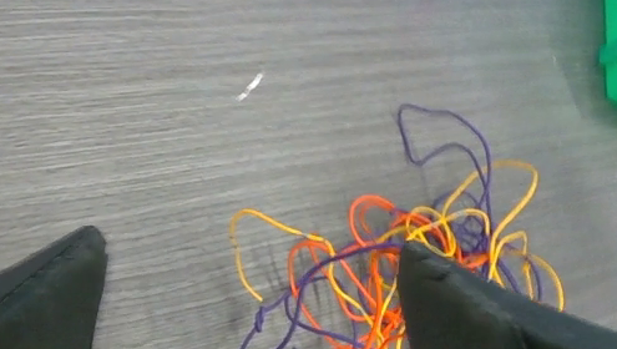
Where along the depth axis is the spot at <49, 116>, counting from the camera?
26 centimetres.
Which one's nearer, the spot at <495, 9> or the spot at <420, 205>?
The spot at <420, 205>.
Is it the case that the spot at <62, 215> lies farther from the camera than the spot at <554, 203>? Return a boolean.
False
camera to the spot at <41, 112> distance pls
26 centimetres.
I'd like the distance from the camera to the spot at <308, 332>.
27 centimetres.
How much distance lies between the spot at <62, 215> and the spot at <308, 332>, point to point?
13 centimetres.
